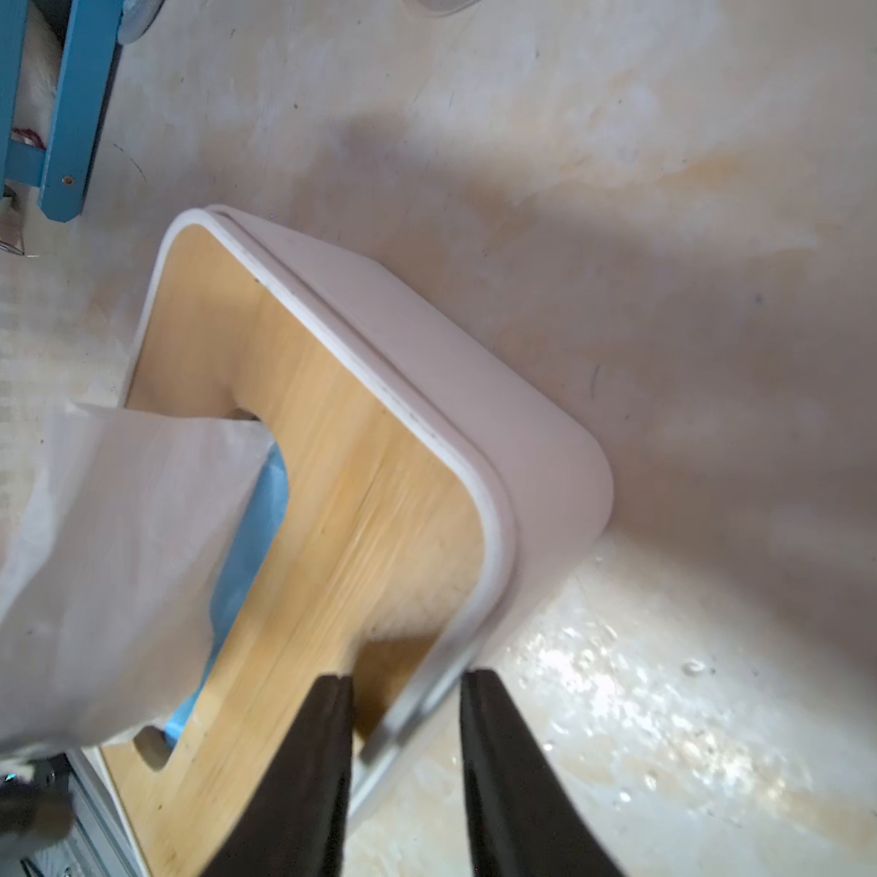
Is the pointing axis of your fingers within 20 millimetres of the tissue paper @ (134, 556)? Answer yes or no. No.
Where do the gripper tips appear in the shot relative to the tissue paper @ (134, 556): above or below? In the shot, the gripper tips are below the tissue paper @ (134, 556).
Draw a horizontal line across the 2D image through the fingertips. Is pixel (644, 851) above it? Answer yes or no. No.
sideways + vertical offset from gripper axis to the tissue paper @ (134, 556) Go 5.6 centimetres left and 2.1 centimetres up.
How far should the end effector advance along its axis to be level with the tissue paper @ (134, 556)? 1.7 centimetres along the approach axis.
